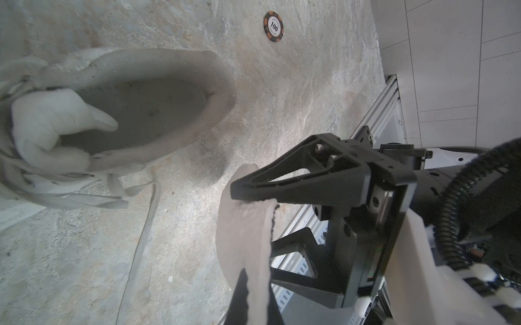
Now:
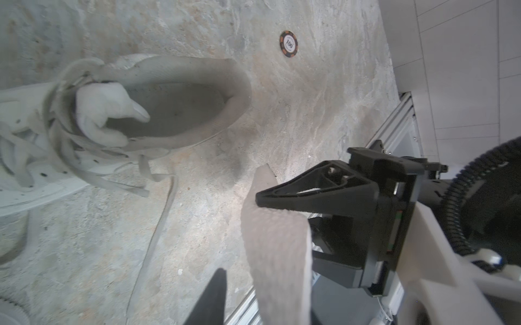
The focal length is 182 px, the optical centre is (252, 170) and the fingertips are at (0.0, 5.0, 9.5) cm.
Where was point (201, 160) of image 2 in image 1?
[184, 161]
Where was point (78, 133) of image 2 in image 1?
[21, 158]
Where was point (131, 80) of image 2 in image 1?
[87, 82]
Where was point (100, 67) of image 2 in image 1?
[43, 69]
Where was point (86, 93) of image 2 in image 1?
[24, 108]
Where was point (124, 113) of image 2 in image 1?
[81, 126]
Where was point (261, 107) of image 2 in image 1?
[247, 99]
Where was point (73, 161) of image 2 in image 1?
[24, 186]
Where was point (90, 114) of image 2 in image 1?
[32, 136]
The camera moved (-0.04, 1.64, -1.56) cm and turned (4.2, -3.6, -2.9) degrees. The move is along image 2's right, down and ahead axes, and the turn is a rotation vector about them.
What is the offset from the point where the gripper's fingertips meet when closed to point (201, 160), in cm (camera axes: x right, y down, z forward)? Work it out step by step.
In image 1: (184, 161)
Lens distortion: small
With the camera's turn undone = (184, 161) rotated by (-4.2, 3.6, 2.9) degrees = (197, 171)
Disparity in y = 171 − 160 = 11 px
Pixels from centre = 171 − 170 = 1 px
Depth = (focal length × move down − pixels from centre × move ahead) ÷ disparity = (182 × 1.64 − 1 × (-1.56)) ÷ 11 = (298.48 − (-1.56)) ÷ 11 = 300.04 ÷ 11 = 27.3 cm
Right of the camera = (x − centre x) × depth ÷ focal length = (201 − 252) × 27.3 ÷ 182 = -7.6 cm
Down from the camera = (y − centre y) × depth ÷ focal length = (160 − 170) × 27.3 ÷ 182 = -1.5 cm
Offset = (right, down, depth) − fingertips = (-7.6, -1.5, 27.3) − (0.0, 5.0, 9.5) = (-7.6, -6.5, 17.8) cm
Is that point where the fingertips would close? no
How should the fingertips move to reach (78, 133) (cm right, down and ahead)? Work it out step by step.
In image 1: (21, 158)
Lens distortion: small
With the camera's turn undone = (21, 158) rotated by (-4.2, 3.6, 2.9) degrees = (50, 161)
Disparity in x = 50 − 78 = -28 px
Pixels from centre = 50 − 252 = -202 px
Depth = (focal length × move right − pixels from centre × move ahead) ÷ disparity = (182 × (-0.04) − (-202) × (-1.56)) ÷ (-28) = (-7.28 − 315.12) ÷ (-28) = -322.4 ÷ (-28) = 11.5 cm
Right of the camera = (x − centre x) × depth ÷ focal length = (78 − 252) × 11.5 ÷ 182 = -11.0 cm
Down from the camera = (y − centre y) × depth ÷ focal length = (133 − 170) × 11.5 ÷ 182 = -2.3 cm
Offset = (right, down, depth) − fingertips = (-11.0, -2.3, 11.5) − (0.0, 5.0, 9.5) = (-11.0, -7.3, 2.0) cm
Is that point where the fingertips would close? no
